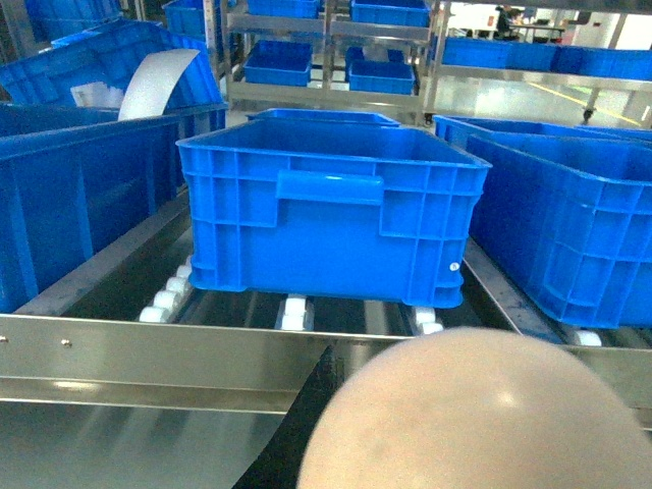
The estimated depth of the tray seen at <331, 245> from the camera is 17.1 inches.
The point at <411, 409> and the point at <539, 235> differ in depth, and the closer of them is the point at <411, 409>.
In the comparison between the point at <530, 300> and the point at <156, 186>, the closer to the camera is the point at <530, 300>.
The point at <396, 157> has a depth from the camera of 30.6 inches.
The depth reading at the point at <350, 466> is 2.7 inches.
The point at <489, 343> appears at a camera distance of 3.2 inches.
